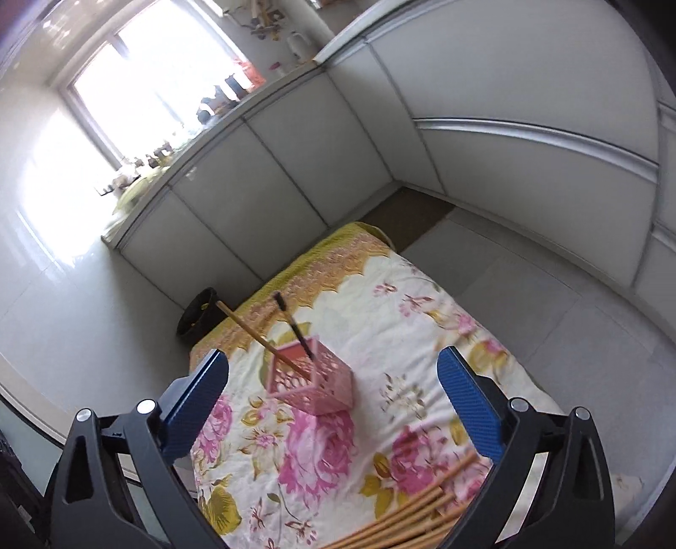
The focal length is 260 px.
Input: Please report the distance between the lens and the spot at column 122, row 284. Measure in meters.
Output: about 0.813 m
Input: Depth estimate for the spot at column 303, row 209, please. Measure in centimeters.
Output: about 112.4 cm
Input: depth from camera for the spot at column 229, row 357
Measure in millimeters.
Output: about 558 mm
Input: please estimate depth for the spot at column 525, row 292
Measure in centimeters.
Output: about 56.9 cm
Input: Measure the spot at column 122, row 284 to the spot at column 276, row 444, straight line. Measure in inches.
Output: about 36.8 in
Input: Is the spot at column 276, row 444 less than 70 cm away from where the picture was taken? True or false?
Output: true
